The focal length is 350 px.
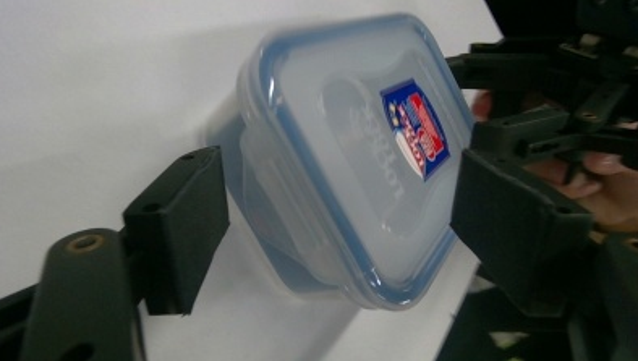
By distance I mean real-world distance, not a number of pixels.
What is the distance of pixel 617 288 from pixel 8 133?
0.455ft

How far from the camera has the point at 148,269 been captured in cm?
7.0

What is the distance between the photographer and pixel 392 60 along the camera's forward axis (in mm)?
134

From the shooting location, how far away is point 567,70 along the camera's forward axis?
0.622ft

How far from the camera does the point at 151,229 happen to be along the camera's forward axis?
6.7 cm

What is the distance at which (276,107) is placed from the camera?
0.09 metres

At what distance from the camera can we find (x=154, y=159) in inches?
4.48

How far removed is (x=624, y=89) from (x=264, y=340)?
19.5 cm

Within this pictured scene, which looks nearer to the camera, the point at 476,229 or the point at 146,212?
the point at 146,212

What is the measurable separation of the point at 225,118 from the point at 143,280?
7.7cm

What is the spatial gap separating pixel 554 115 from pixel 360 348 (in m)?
0.13

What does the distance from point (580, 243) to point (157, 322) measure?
0.356ft

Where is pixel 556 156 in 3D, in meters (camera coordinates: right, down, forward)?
(0.116, -0.012, 0.172)

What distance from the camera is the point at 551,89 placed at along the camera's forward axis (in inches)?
7.64

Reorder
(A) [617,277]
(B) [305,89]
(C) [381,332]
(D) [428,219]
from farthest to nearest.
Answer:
(C) [381,332] → (D) [428,219] → (B) [305,89] → (A) [617,277]

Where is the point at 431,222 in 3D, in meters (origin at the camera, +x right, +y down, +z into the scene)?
(0.039, 0.014, 0.121)

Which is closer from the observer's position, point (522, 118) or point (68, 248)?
point (68, 248)

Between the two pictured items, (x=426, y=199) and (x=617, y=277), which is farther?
(x=426, y=199)

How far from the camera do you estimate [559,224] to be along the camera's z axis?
7.1 centimetres

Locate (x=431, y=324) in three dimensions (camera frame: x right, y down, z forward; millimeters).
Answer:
(61, 78, 191)

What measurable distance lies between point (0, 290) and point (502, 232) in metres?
0.12

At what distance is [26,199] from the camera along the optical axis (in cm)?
8.8

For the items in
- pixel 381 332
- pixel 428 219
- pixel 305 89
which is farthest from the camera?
pixel 381 332
